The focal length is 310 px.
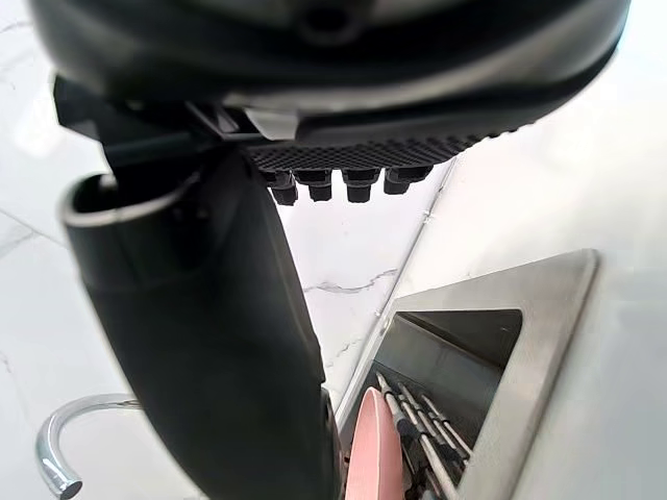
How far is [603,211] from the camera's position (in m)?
0.114

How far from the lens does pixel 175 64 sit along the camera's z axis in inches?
1.74

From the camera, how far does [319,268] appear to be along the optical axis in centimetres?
56.9

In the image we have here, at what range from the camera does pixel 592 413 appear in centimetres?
7.5

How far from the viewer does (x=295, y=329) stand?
67mm

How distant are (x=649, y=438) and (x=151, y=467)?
26.53 inches

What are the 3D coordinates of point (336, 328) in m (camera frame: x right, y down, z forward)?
(-0.003, 0.133, 0.553)

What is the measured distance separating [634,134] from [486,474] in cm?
13.5

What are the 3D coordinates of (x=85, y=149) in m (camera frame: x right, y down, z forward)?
(-0.424, -0.175, 0.529)

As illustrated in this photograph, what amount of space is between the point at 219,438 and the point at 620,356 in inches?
3.68

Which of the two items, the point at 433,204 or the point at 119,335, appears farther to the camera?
the point at 433,204

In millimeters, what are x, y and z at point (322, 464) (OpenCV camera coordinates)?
(-4, 53, 78)

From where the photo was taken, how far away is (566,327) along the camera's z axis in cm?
9.5

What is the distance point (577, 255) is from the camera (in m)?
0.104

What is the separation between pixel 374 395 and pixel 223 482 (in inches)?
10.34

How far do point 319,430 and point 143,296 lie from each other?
5.2 centimetres

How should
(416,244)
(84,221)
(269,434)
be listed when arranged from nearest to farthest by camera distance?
(84,221) < (269,434) < (416,244)

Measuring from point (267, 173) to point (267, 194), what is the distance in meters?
0.043

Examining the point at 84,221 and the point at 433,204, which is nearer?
the point at 84,221

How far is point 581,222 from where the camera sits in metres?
0.126

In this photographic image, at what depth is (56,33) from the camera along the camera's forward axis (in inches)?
1.66

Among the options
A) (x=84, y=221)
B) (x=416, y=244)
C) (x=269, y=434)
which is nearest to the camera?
(x=84, y=221)
